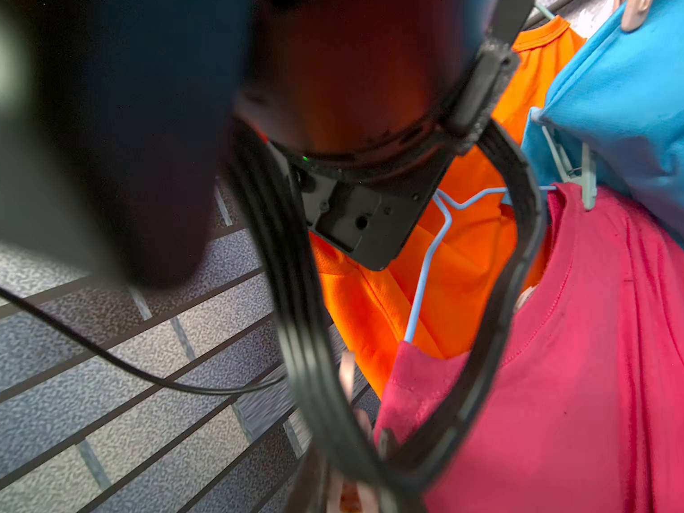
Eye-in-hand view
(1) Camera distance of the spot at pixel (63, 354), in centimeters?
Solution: 39.2 cm
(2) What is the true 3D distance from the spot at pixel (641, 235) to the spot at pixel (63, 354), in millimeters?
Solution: 601 mm
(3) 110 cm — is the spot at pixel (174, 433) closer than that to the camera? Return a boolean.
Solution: true
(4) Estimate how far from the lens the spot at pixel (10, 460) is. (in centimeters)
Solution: 35.6 cm
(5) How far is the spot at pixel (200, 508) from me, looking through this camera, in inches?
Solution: 18.7 in
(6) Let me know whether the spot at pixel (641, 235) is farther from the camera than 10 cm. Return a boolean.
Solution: true
